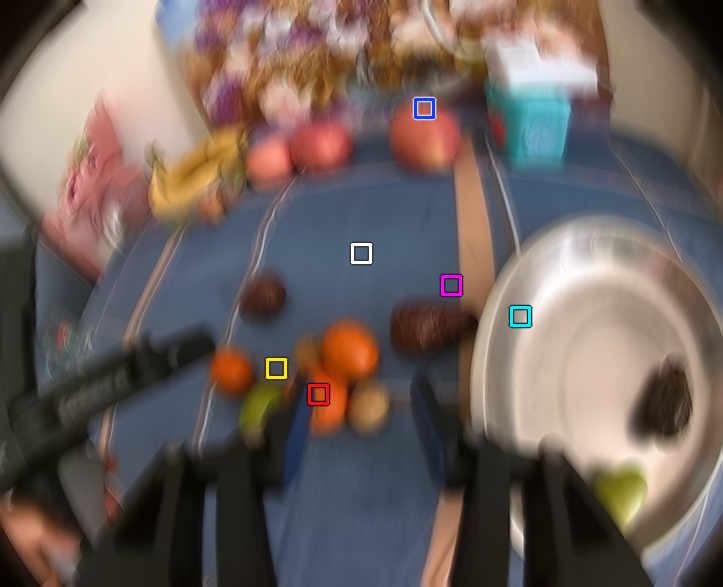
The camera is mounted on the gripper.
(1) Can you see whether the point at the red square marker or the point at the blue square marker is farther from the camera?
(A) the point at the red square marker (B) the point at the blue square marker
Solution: B
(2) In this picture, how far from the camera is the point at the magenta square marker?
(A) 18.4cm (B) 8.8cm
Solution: A
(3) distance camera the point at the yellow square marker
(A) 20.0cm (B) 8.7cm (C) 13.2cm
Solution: A
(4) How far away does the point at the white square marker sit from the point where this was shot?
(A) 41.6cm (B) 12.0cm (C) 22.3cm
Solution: C
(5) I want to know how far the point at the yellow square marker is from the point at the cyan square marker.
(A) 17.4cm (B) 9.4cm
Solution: A
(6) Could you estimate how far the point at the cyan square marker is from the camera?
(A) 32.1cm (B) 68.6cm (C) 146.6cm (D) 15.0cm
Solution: D
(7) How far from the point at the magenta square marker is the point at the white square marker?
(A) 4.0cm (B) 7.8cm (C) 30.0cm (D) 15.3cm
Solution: B
